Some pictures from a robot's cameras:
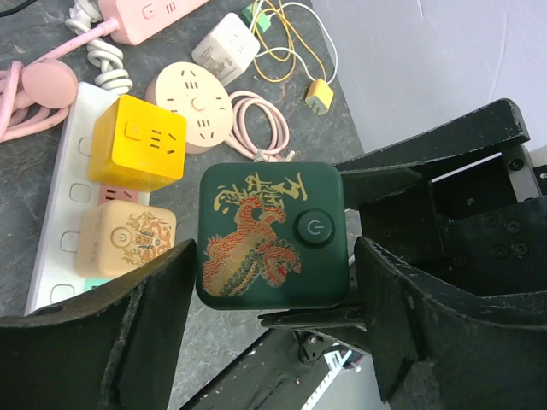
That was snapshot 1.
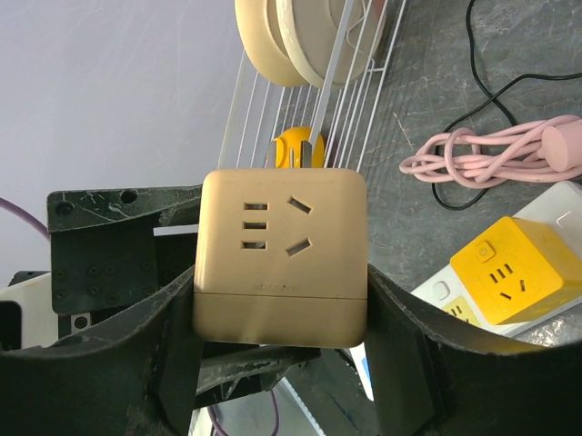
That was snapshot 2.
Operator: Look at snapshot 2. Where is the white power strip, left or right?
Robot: right
